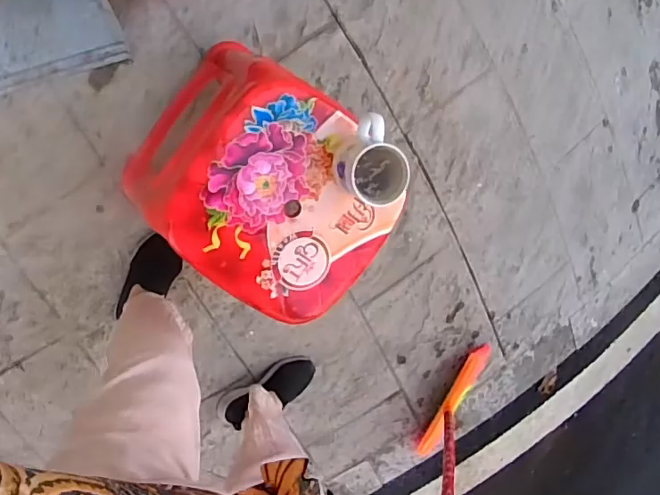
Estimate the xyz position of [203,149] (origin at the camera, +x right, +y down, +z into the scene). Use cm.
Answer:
(-16.6, -12.9, 70.2)

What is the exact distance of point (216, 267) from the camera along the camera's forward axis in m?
0.72

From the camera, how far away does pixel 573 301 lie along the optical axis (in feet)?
5.23

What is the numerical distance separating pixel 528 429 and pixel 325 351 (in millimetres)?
923

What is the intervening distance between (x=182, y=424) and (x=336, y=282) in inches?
11.50

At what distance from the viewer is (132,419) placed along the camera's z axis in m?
0.59

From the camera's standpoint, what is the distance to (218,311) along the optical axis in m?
1.26

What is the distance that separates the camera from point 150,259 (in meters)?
1.15

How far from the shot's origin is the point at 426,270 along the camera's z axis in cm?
138.6

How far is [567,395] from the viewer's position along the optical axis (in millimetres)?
1798

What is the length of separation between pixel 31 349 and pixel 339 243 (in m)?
0.85

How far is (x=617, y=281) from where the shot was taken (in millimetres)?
1646

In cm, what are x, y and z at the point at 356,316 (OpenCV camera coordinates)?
(7.1, 17.0, 136.9)

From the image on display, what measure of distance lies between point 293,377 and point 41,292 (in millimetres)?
629

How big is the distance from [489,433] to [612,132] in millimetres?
1012

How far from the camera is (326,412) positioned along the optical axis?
1418 mm

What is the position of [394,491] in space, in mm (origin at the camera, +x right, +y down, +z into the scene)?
(257, 792, 1681)

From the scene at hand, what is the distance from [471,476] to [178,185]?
1.54 metres
